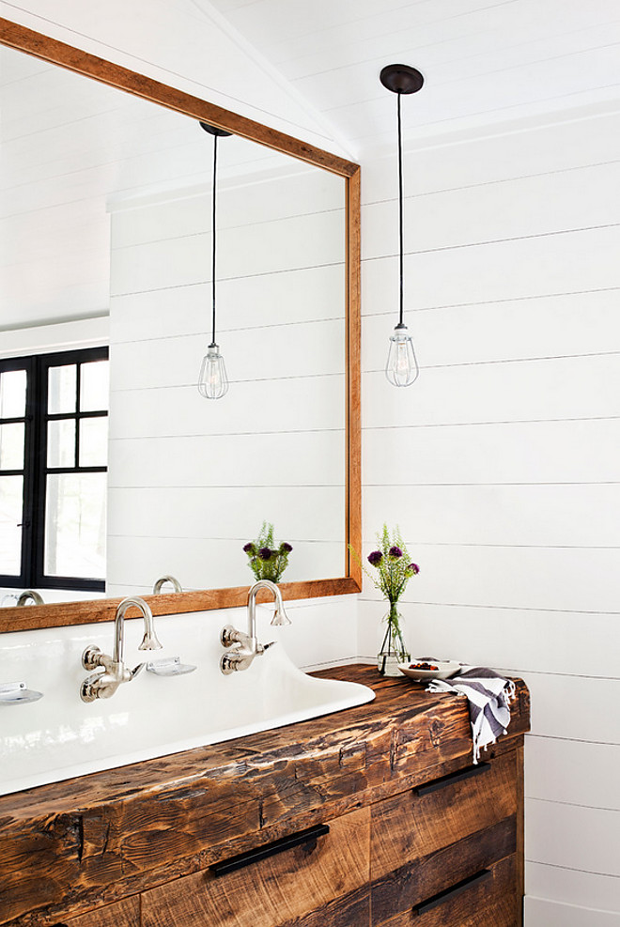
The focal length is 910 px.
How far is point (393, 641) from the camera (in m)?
2.637
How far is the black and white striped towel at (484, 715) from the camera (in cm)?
235.4
